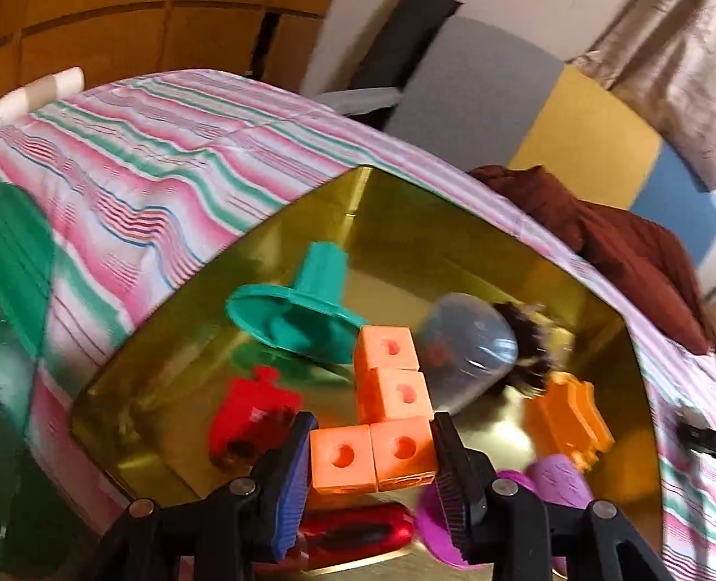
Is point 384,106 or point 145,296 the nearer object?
point 145,296

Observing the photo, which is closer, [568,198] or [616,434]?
[616,434]

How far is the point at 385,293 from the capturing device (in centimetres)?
24.1

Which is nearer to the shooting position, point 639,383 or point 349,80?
point 639,383

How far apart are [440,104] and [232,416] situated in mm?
1011

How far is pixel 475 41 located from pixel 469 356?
105.0 cm

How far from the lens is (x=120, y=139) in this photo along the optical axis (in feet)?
0.97

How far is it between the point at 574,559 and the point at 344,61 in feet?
4.92

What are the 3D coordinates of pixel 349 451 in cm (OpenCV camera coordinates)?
(-0.3, 4.8, 9.6)

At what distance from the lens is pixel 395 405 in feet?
0.35

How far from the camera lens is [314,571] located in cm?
10.7

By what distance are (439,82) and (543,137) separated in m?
0.34

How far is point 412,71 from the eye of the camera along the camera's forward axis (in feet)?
3.08

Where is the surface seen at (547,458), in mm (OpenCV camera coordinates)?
(104, 89, 151)

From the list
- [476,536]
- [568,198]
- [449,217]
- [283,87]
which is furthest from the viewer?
[283,87]

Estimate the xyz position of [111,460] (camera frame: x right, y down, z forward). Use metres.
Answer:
(-0.103, 0.066, 0.102)

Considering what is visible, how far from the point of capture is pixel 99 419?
9.4cm

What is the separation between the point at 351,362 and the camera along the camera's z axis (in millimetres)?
169

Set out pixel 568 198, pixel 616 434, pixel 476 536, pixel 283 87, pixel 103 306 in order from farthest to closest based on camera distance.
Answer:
pixel 283 87
pixel 568 198
pixel 616 434
pixel 103 306
pixel 476 536

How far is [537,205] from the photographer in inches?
18.24

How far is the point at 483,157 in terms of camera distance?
0.90 meters

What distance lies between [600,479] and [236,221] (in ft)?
1.09

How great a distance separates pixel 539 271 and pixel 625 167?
0.86m
